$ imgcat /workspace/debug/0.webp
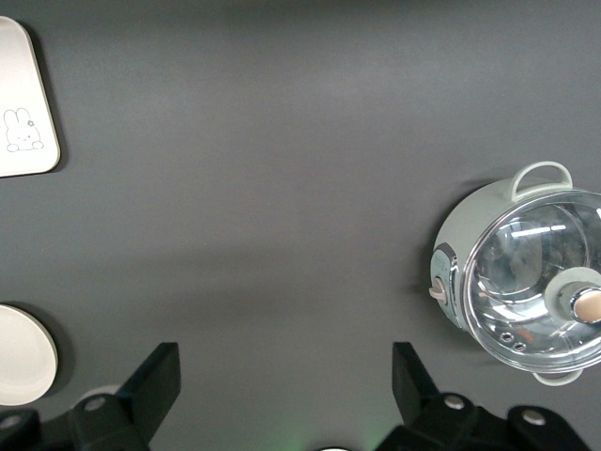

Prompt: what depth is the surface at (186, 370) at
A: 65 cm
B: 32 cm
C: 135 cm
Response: A

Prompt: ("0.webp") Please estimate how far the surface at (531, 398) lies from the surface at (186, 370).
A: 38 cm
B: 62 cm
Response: B

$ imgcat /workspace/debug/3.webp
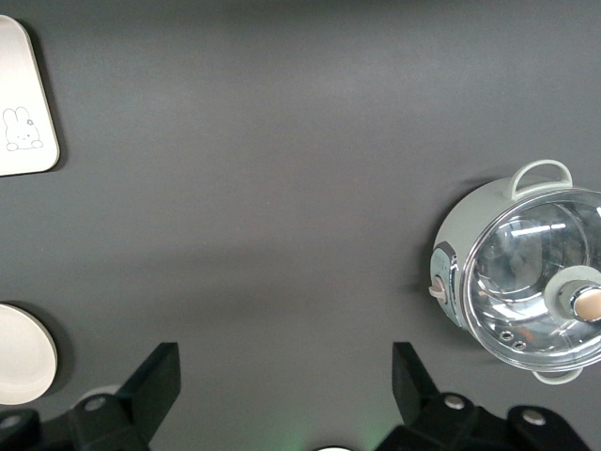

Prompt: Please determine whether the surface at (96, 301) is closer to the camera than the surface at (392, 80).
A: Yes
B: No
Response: B

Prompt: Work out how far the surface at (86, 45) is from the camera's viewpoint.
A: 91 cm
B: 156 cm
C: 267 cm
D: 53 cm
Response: D

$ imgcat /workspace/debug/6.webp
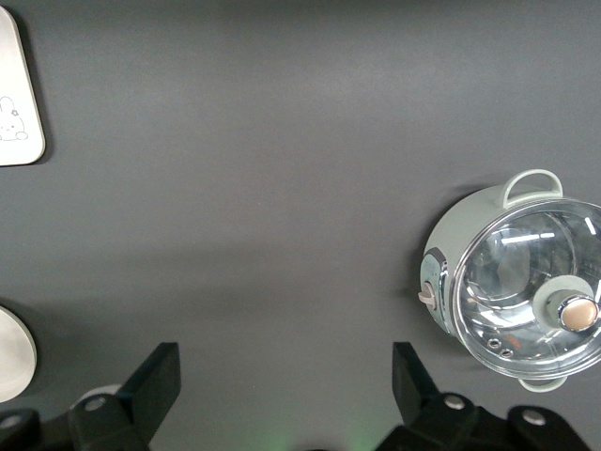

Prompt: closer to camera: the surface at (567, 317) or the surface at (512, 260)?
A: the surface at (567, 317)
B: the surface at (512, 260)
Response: A

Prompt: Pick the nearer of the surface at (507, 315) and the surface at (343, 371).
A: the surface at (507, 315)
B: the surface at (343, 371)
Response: A

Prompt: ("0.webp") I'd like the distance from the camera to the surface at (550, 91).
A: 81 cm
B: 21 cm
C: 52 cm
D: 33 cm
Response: C

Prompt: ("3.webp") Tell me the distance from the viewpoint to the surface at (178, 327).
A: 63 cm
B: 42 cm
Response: A

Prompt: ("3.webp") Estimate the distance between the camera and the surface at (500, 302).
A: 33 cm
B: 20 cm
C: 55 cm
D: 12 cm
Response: C

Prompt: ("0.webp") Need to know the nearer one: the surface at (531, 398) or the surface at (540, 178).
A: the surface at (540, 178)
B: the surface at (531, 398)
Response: A

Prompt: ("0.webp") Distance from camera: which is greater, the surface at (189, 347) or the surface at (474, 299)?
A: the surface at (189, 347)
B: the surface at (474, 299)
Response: A

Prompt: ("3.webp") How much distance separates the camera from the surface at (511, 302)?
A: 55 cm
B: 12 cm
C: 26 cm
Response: A

